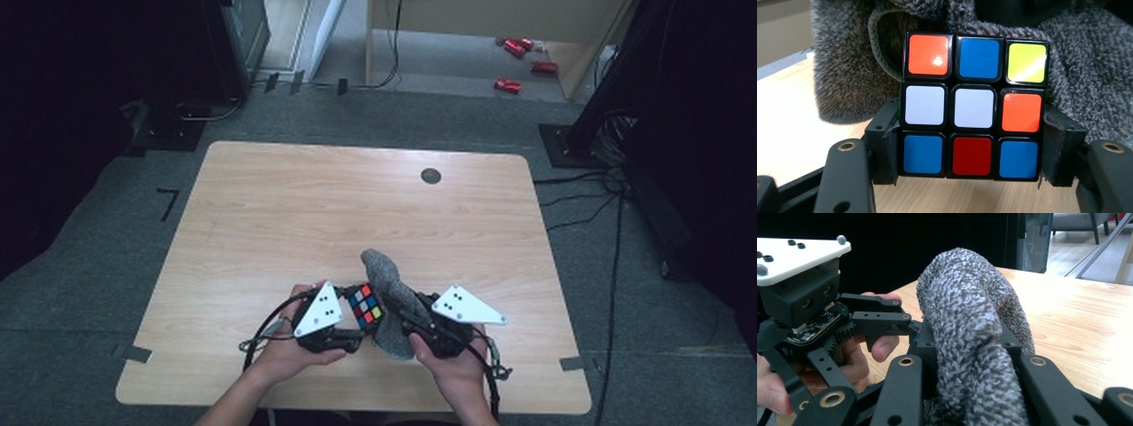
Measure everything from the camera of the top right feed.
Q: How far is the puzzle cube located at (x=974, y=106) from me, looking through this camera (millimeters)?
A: 82 millimeters.
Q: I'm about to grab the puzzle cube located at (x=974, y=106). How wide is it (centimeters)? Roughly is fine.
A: 6 centimeters.
